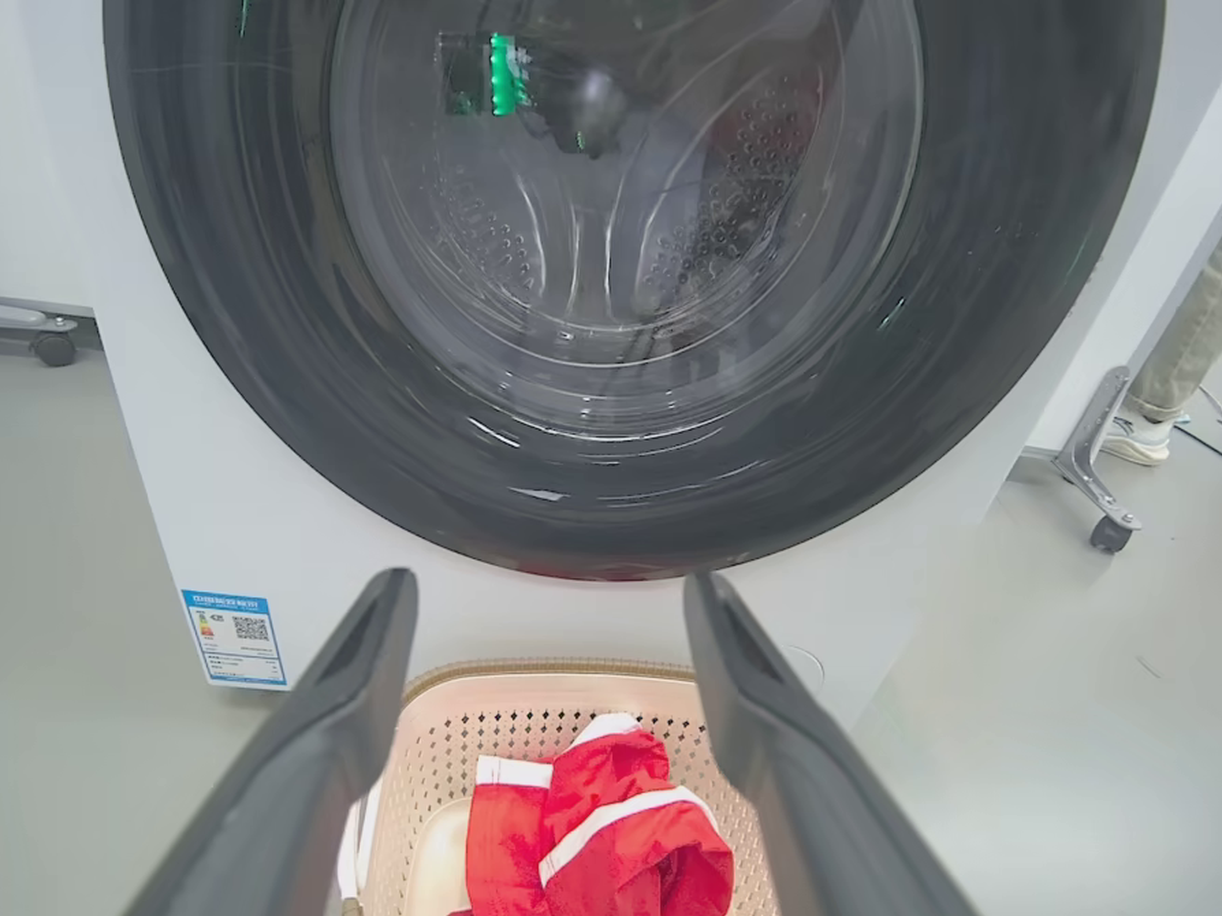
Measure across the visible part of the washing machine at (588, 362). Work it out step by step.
Actual size ≈ 51.5 cm
Opposite edges: (108, 362), (1032, 362)
Size in pixels = 1032 − 108 = 924 px
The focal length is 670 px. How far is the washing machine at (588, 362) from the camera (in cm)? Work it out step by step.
Distance = focal length × actual size / size in pixels = 670 × 51.5 / 924 = 37.3 cm
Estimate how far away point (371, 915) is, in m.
0.346
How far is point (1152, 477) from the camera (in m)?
1.206
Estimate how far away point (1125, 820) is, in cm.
59.0
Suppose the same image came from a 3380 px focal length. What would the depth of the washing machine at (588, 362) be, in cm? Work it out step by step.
Distance = focal length × actual size / size in pixels = 3380 × 51.5 / 924 = 188.4 cm
